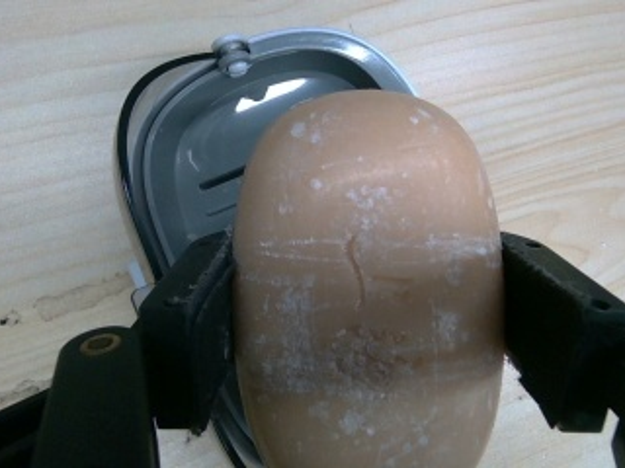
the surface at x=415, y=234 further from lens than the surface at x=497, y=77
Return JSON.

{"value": false}

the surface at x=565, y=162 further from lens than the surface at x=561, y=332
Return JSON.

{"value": true}

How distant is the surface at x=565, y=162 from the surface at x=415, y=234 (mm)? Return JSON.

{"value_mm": 153}

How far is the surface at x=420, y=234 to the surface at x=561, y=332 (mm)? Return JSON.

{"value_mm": 29}

